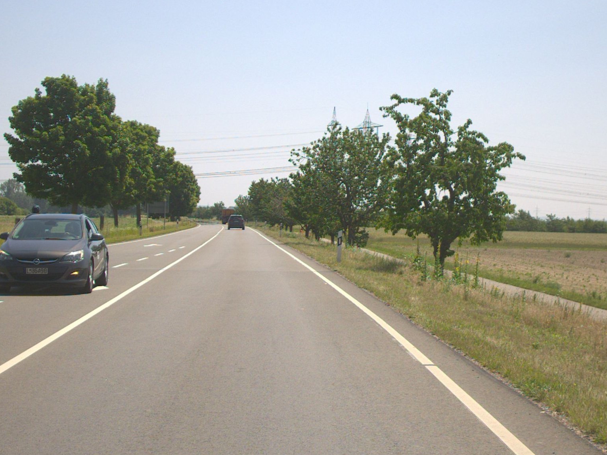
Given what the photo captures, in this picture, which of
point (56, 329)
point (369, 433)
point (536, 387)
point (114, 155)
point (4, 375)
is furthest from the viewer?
point (114, 155)

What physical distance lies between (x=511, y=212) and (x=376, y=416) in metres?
30.2

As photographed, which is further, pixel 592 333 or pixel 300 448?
pixel 592 333

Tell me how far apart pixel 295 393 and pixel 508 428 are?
2317 mm

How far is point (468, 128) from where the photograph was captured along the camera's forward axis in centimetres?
4165

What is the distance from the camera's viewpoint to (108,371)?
13.1 metres

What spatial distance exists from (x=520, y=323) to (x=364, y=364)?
24.0ft

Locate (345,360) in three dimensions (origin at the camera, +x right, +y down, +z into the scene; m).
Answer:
(0.44, 1.38, 14.19)

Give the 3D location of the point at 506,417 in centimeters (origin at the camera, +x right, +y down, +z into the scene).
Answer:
(154, 143, 1030)

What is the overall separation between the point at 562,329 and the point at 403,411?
9204 millimetres

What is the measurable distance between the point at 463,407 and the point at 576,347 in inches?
256

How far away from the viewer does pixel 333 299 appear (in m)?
24.2

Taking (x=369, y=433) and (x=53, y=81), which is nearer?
(x=369, y=433)

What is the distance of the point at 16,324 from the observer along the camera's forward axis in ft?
59.7

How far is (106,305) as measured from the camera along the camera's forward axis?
21.8 metres

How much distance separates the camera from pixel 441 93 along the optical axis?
41.4 metres

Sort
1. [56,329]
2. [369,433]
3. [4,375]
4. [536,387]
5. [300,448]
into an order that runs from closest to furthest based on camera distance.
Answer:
1. [300,448]
2. [369,433]
3. [536,387]
4. [4,375]
5. [56,329]

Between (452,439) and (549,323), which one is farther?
(549,323)

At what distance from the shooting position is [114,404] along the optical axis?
1081 centimetres

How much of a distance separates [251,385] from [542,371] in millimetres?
2890

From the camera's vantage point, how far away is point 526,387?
39.7 feet

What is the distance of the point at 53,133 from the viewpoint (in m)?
76.7

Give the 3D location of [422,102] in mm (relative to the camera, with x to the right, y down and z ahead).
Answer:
(3600, -3742, 41064)
